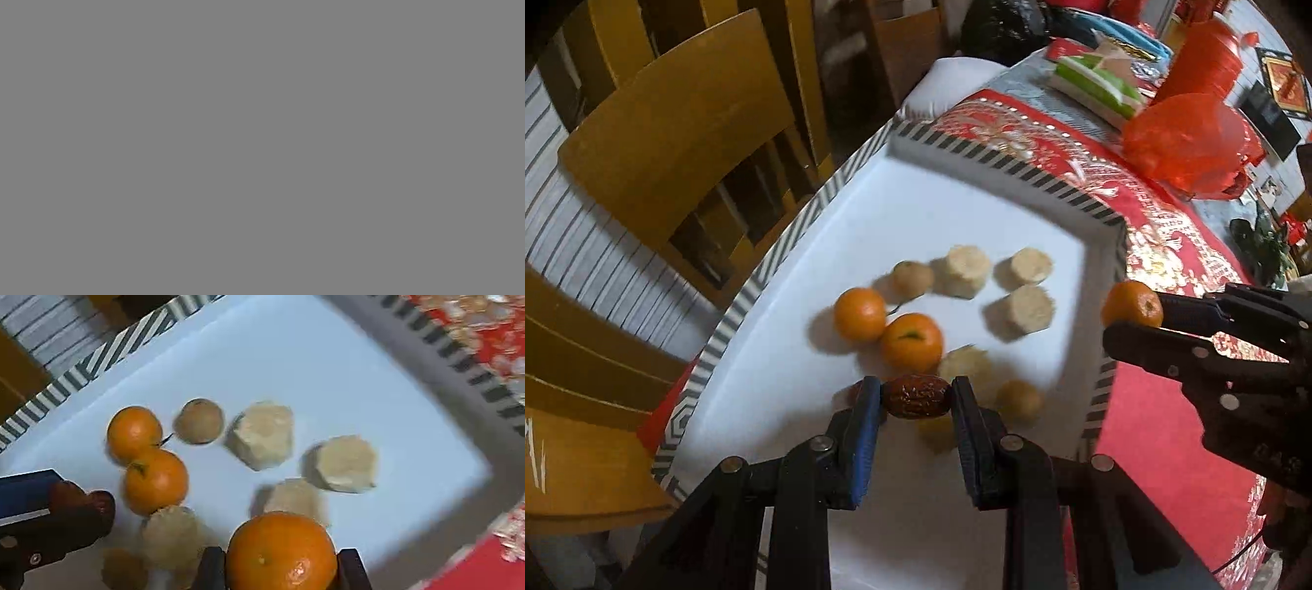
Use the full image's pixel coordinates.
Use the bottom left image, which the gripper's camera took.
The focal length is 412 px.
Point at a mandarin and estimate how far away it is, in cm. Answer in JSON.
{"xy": [281, 566], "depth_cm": 10.5}
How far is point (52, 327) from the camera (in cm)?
62.6
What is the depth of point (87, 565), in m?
0.221
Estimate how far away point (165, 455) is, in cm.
21.3
